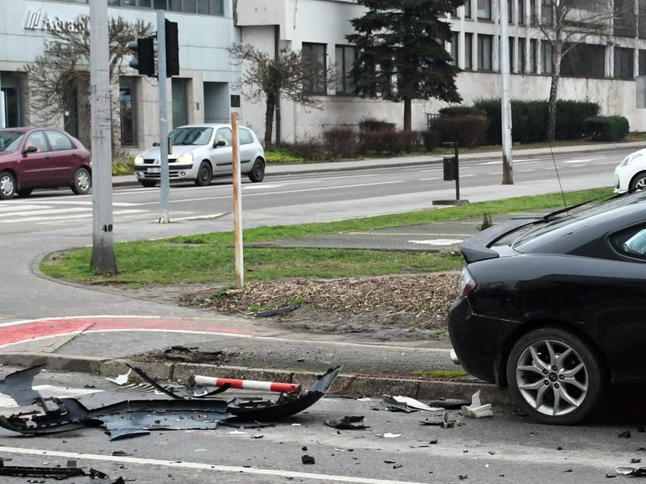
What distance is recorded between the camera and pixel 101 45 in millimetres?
19286

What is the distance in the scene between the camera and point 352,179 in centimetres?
4447

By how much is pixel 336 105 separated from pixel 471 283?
185 ft

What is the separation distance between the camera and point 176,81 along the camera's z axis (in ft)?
203

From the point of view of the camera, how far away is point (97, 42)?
19.2 meters

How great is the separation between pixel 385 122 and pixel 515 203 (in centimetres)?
3377

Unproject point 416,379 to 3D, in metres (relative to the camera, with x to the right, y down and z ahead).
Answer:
(0.69, 1.02, 11.40)

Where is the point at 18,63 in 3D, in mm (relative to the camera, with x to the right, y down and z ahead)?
(-10343, -6050, 54504)

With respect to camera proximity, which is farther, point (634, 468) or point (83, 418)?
point (83, 418)

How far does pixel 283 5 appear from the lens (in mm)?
64115

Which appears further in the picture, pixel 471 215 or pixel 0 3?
pixel 0 3

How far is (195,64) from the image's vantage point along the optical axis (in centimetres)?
6242

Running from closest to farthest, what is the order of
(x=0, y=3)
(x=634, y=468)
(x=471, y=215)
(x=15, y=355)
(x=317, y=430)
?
(x=634, y=468), (x=317, y=430), (x=15, y=355), (x=471, y=215), (x=0, y=3)

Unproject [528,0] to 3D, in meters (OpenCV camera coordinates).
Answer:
(10.38, -12.23, 78.13)

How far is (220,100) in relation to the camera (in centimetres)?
6402

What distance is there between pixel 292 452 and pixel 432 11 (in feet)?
185

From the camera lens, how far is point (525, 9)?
78.3 metres

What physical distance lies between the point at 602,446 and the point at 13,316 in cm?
839

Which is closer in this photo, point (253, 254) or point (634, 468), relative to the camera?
point (634, 468)

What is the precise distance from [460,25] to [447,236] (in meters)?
53.6

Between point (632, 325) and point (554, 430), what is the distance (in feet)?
2.93

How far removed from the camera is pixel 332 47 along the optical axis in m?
67.5

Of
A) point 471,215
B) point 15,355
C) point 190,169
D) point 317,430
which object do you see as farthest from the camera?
point 190,169
